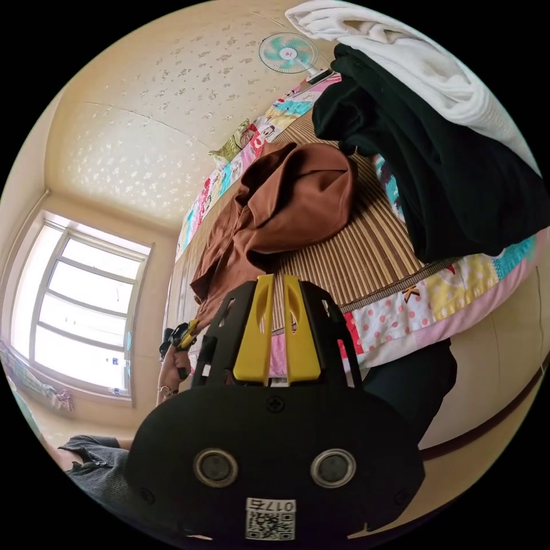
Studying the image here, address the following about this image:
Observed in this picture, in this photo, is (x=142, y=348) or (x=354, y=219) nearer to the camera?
(x=354, y=219)

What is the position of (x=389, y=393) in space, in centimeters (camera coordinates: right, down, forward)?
(16.8, 16.6, 16.5)

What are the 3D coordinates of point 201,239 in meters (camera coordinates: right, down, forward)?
(-0.488, -0.268, 0.970)

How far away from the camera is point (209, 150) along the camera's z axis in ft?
4.026

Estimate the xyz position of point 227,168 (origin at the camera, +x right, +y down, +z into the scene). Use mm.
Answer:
(-413, -954, 1134)

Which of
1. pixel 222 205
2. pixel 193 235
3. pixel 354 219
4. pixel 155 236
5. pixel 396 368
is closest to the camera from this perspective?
pixel 396 368

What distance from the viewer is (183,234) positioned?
1.572m

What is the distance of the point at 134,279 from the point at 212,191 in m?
1.656

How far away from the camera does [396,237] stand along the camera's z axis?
8.33 inches

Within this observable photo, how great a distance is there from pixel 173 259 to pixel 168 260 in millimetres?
69

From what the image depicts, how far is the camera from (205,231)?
37.21 inches

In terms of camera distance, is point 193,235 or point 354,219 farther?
point 193,235

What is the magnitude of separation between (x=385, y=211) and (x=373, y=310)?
0.177 meters

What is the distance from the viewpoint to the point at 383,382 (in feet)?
0.618

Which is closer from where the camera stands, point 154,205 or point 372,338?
point 372,338

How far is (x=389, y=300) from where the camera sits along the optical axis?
204mm

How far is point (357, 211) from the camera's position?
10.82 inches

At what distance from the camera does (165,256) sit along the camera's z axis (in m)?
1.927

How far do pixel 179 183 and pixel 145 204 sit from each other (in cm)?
62.0

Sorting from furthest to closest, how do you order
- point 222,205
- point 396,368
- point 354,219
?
point 222,205 > point 354,219 > point 396,368

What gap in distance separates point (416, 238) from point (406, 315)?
0.108 meters

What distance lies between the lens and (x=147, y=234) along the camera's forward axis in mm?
1827

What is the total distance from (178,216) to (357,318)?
2400 millimetres
